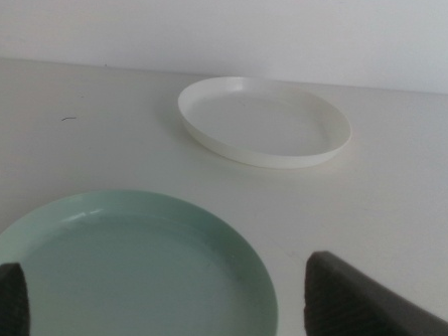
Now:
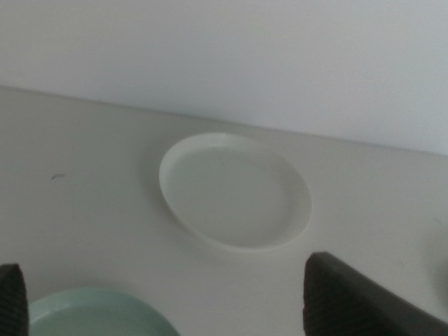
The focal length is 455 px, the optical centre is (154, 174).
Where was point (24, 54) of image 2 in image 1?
[26, 15]
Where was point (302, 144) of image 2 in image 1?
[323, 90]
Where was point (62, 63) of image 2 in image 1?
[66, 21]
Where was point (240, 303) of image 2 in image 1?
[289, 207]
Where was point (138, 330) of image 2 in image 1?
[175, 230]
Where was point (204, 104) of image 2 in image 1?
[216, 54]
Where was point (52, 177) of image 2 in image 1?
[62, 118]
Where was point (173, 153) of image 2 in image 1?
[190, 94]
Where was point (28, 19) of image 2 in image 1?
out of view
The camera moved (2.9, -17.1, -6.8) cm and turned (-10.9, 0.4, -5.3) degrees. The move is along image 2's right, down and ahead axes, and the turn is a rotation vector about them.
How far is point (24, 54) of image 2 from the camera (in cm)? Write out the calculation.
Same point in image 1: (26, 15)
Lens distortion: small
Without the rotation = (26, 15) rotated by (10.9, -0.4, 5.3) degrees = (31, -104)
Parallax in y = -104 - 54 = -158 px
Pixels from centre = -104 - 174 = -278 px
Depth = (focal length × move down - pixels from centre × move ahead) / parallax = (455 × (-17.1) - (-278) × (-6.8)) / (-158) = (-7780.5 - 1890.4) / (-158) = -9670.9 / (-158) = 61.2 cm
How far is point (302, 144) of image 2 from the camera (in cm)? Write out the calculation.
Same point in image 1: (323, 90)
Lens distortion: small
Without the rotation = (323, 90) rotated by (10.9, -0.4, 5.3) degrees = (340, 14)
Parallax in y = 14 - 144 = -130 px
Pixels from centre = 14 - 174 = -160 px
Depth = (focal length × move down - pixels from centre × move ahead) / parallax = (455 × (-17.1) - (-160) × (-6.8)) / (-130) = (-7780.5 - 1088) / (-130) = -8868.5 / (-130) = 68.2 cm
